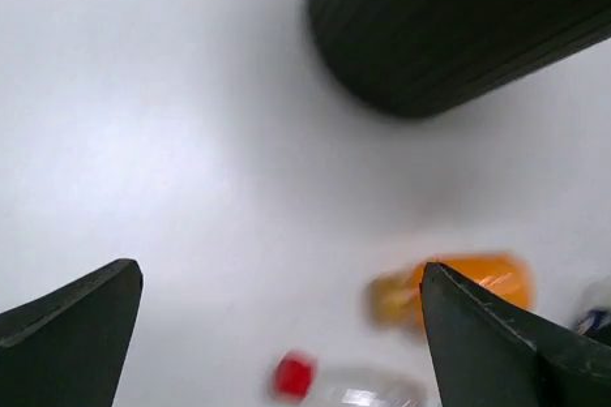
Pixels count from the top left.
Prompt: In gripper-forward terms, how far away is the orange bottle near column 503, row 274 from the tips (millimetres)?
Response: Something like 139 mm.

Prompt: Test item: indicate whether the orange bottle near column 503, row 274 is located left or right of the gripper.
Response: For the orange bottle near column 503, row 274, it's right.

